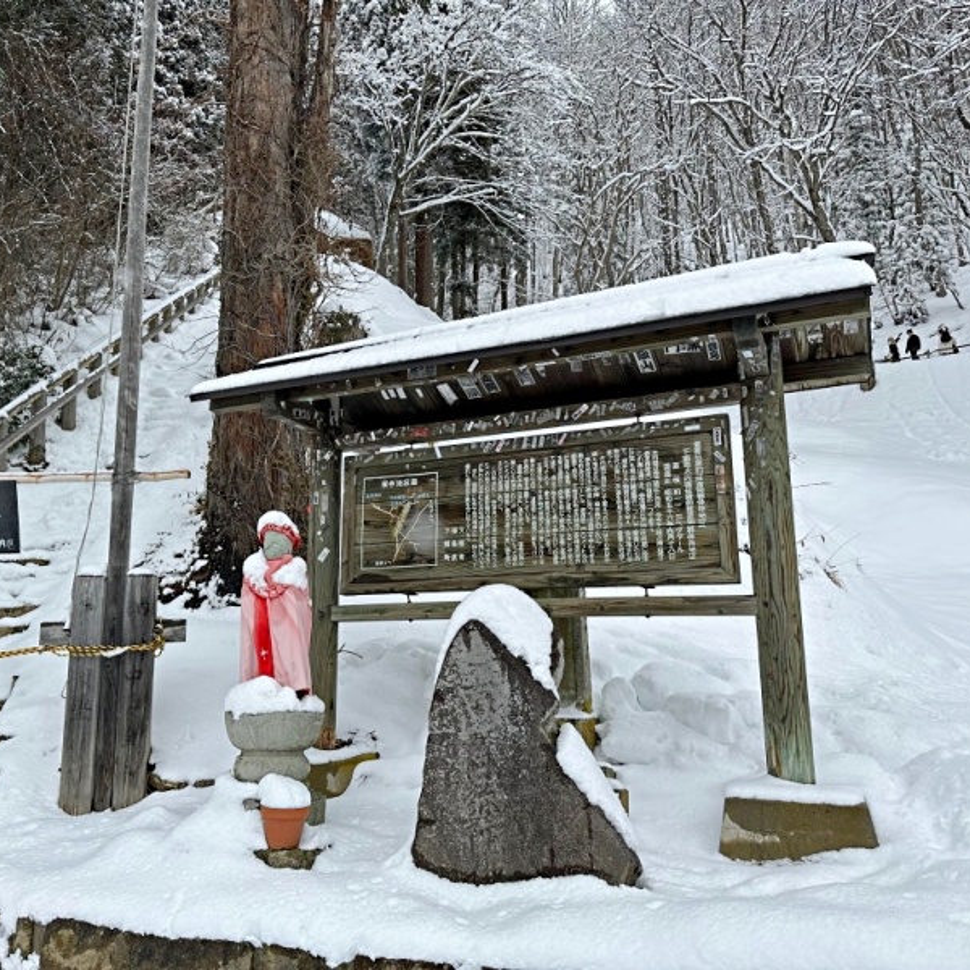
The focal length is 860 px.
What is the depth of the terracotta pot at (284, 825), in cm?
432.0
